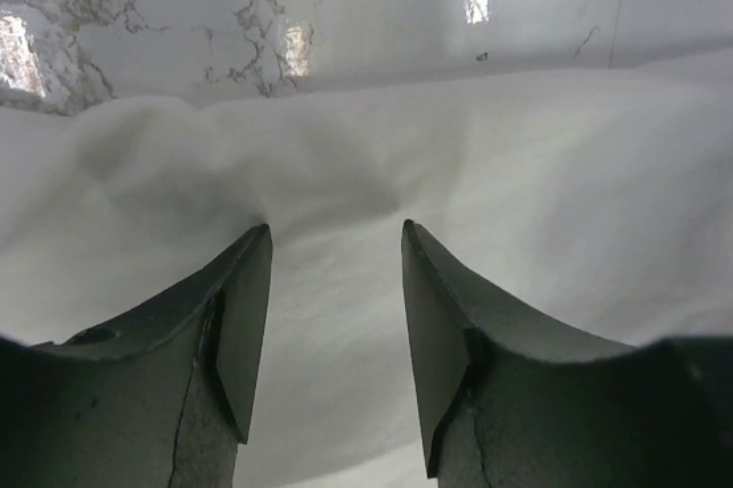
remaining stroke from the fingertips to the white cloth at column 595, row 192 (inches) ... 1.5
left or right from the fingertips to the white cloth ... right
